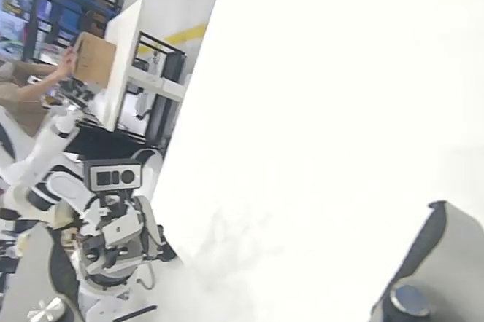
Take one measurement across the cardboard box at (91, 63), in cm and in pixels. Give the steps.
Physical size ≈ 22.7 cm
Edge pixels: (87, 83), (97, 37)
Size in the image = √((97 - 87)² + (83 - 37)²) = 47 px
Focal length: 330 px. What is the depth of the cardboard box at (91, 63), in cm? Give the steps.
Distance = focal length × physical size / size in the image = 330 × 22.7 / 47 = 159.4 cm
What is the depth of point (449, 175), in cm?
24.3
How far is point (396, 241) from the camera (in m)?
0.268
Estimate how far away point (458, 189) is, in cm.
23.5
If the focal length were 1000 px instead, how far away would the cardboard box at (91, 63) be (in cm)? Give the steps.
Distance = focal length × physical size / size in the image = 1000 × 22.7 / 47 = 483.0 cm
